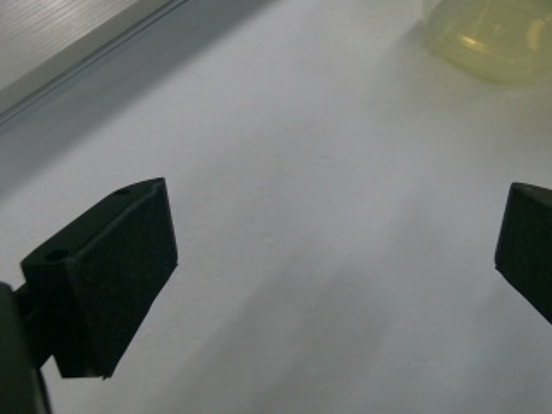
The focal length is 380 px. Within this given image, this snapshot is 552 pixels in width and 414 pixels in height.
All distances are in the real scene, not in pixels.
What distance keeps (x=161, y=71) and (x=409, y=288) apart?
161 millimetres

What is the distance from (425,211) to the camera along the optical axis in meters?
0.141

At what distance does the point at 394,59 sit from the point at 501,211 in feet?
0.299

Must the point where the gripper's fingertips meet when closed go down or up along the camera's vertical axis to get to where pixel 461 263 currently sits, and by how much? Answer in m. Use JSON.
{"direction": "down", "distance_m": 0.018}

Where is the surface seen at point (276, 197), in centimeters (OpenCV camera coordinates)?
(0.1, -0.4, 15.5)

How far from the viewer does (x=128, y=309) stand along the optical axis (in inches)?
3.14

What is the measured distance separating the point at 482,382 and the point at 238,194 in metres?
0.111

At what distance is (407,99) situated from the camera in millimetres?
168

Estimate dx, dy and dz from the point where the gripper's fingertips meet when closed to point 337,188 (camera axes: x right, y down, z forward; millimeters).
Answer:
(5, -9, 42)

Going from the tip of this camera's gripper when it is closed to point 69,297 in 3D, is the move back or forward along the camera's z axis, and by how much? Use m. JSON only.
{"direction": "back", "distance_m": 0.044}

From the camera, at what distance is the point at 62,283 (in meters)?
0.066

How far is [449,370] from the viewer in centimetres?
11.5

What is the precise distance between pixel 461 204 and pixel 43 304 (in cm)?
13.5

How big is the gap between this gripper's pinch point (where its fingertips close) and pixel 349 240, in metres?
0.034

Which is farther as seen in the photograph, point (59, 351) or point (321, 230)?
point (321, 230)

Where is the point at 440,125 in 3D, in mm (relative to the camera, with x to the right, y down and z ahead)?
(73, -36, 158)

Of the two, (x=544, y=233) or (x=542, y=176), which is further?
(x=542, y=176)

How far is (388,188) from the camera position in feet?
0.487

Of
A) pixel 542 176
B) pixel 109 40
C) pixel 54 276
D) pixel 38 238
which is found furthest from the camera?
pixel 109 40

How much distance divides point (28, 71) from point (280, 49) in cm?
12.2

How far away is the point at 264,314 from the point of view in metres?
0.134

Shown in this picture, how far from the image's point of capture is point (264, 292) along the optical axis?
0.137 meters

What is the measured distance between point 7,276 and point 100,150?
2.51 inches

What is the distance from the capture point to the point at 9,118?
197mm

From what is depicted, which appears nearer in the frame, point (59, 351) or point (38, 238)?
point (59, 351)

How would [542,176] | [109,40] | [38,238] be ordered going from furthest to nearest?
[109,40] → [38,238] → [542,176]

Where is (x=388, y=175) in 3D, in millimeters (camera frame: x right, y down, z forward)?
(47, -13, 151)
